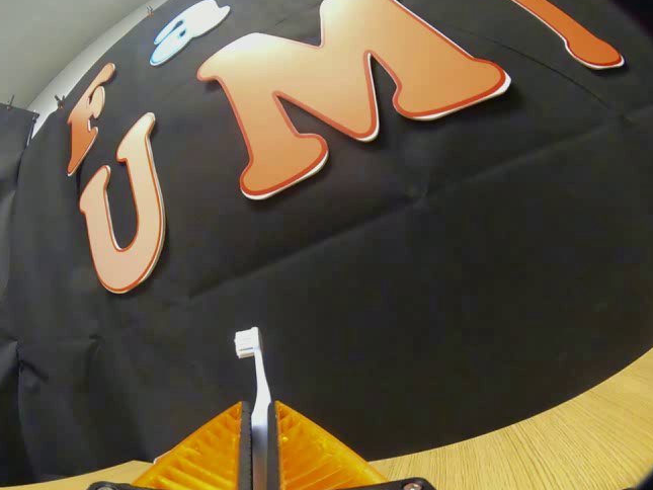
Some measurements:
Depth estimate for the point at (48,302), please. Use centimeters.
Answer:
54.1
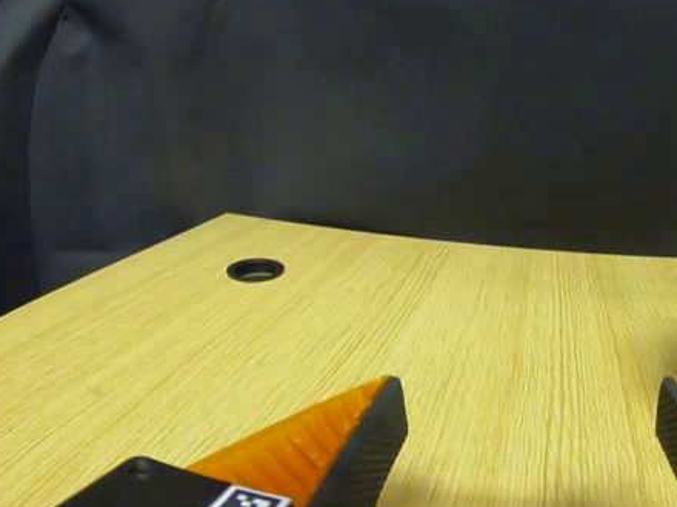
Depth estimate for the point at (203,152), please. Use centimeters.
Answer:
65.7
